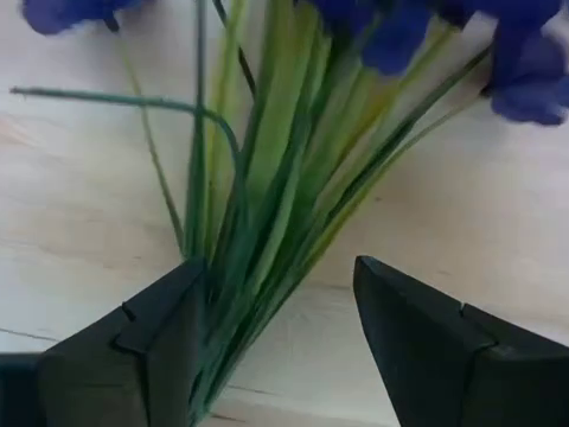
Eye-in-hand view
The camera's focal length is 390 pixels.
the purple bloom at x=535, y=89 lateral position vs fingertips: 0.057 m to the right.
